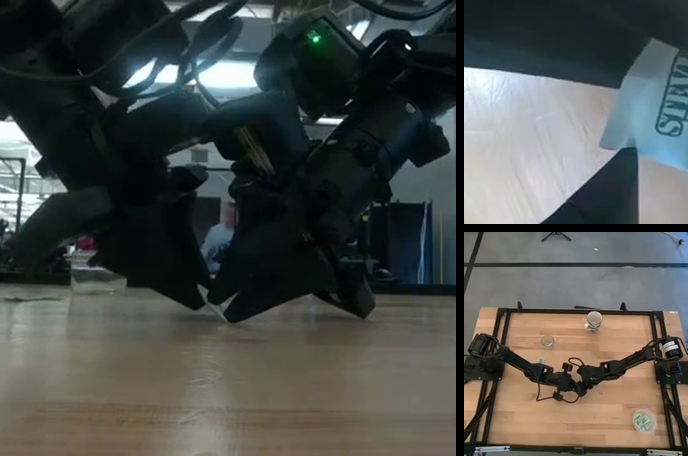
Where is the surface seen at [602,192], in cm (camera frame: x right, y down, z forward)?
(0.5, 1.5, 7.9)

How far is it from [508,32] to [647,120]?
38mm

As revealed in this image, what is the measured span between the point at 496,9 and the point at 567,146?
64mm

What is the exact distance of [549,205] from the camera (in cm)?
14.8

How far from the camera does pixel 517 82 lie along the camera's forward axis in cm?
16.0

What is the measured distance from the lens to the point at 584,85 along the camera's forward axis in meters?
0.134

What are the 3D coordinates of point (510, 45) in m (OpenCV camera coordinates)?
(-0.013, -0.014, 0.088)

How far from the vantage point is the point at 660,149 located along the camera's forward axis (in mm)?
102

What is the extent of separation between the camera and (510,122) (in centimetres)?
16.3

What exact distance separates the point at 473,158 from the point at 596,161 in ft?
0.236

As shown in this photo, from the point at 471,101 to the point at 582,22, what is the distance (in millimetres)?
103

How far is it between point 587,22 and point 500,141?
0.088m

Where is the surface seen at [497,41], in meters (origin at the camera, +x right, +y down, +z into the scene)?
(-0.015, -0.014, 0.087)

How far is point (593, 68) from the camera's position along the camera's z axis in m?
0.094

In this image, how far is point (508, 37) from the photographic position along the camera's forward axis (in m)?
0.088

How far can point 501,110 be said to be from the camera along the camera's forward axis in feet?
0.550

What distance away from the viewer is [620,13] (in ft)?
0.250
